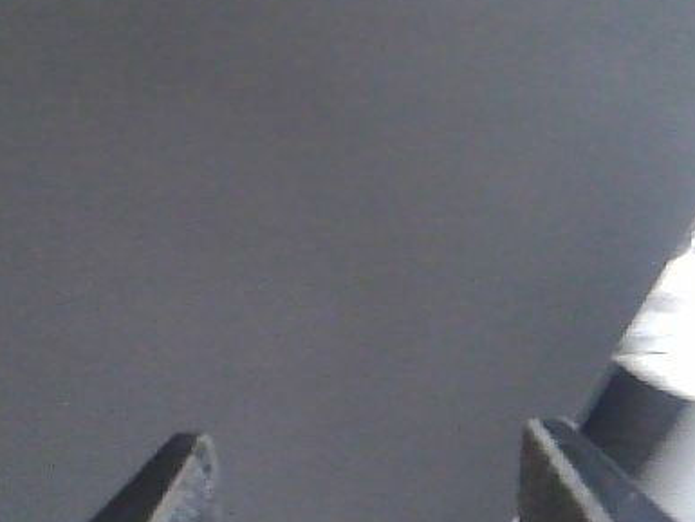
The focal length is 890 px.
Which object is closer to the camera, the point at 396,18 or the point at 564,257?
the point at 396,18

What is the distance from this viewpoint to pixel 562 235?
1.176ft

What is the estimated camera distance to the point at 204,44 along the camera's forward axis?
28.6 cm

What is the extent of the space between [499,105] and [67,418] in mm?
200

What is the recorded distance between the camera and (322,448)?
1.247ft

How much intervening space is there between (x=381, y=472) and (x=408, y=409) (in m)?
0.04

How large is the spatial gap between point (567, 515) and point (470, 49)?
233mm

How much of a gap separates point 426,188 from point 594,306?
0.11 metres

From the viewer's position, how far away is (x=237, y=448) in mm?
367

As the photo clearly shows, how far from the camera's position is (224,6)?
28.2 cm

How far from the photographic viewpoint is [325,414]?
0.37 meters

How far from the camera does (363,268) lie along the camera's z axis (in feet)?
1.11

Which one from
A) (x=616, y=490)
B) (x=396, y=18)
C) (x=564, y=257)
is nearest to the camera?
(x=616, y=490)

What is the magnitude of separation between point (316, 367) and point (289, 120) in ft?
0.35

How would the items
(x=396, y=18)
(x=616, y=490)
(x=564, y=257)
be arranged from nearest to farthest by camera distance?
(x=616, y=490) < (x=396, y=18) < (x=564, y=257)

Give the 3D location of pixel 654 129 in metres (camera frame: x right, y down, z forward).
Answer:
(0.121, -0.052, 0.348)

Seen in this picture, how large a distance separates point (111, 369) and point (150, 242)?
0.06m

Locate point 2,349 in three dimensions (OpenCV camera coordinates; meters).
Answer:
(-0.123, 0.032, 0.320)

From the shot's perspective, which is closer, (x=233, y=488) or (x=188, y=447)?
(x=188, y=447)

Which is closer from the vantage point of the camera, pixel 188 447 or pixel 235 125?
pixel 188 447

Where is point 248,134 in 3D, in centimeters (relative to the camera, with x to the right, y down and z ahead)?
(-3.4, -4.3, 30.2)

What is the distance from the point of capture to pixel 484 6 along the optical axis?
301 millimetres

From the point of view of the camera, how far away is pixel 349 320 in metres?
0.35
